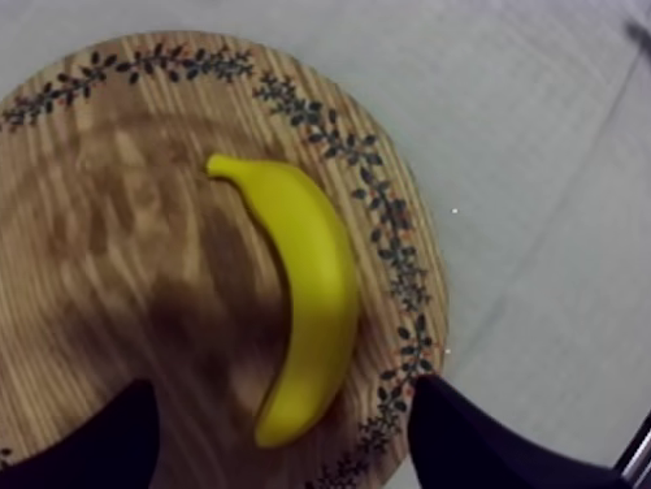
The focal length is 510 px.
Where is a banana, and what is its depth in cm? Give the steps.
Pixel: (289, 204)
Opposite edges: (271, 162), (317, 420)
Apparent size = √((317 − 271)² + (420 − 162)²) = 262 px
Real size ≈ 13.9 cm
Depth = focal length × real size / apparent size = 510 × 13.9 / 262 = 27.1 cm
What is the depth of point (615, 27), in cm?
27.5
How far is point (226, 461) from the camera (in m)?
0.272
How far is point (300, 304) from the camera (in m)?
0.252
